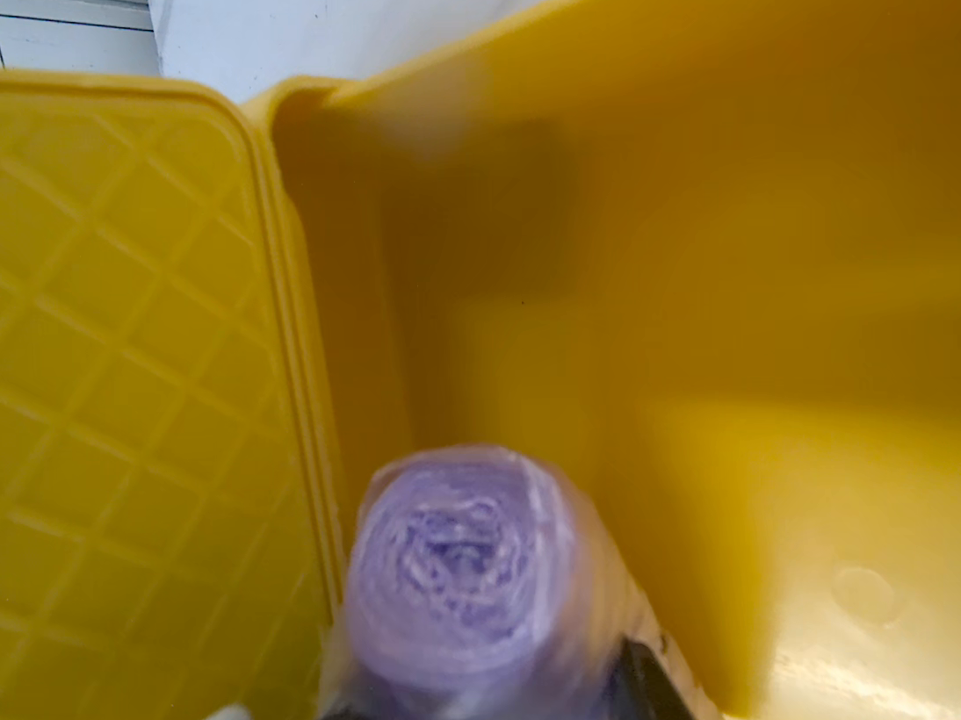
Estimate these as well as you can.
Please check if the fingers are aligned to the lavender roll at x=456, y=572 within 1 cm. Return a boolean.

false

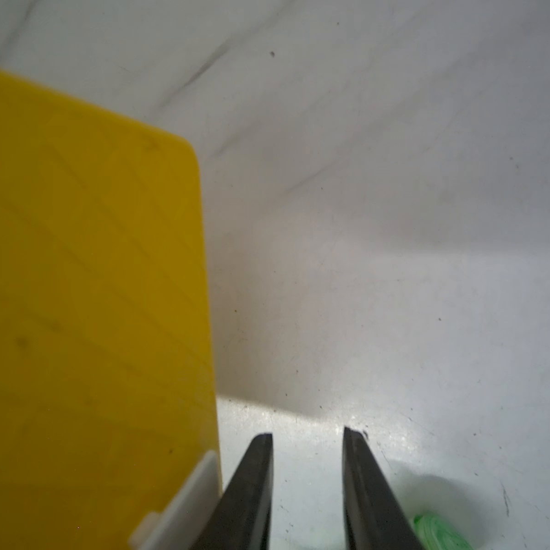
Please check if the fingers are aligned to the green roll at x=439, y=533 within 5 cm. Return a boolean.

false

